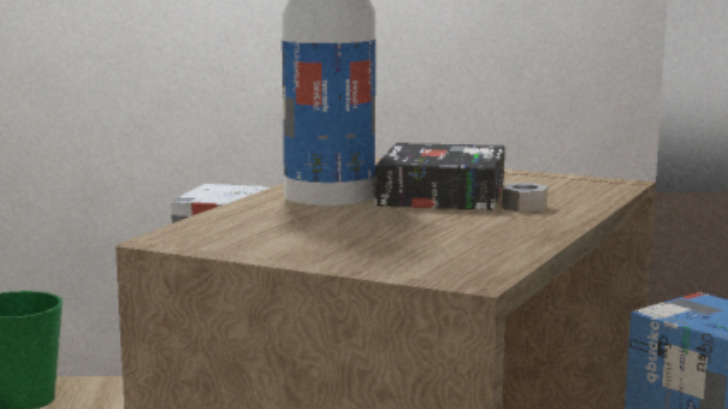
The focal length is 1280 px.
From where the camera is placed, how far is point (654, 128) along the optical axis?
1.450 m

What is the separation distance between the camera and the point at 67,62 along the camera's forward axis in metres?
1.402

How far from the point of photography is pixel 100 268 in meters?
1.454

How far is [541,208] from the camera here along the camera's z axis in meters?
0.815

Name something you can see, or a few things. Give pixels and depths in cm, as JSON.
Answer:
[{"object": "bottle", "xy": [329, 78], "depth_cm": 81.7}, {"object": "nut", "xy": [524, 196], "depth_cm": 81.1}]

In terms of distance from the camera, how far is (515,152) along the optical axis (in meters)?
1.449

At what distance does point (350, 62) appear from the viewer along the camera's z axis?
2.684 ft

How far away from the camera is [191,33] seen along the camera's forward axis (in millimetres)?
1402

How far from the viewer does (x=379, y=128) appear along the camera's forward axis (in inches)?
56.49
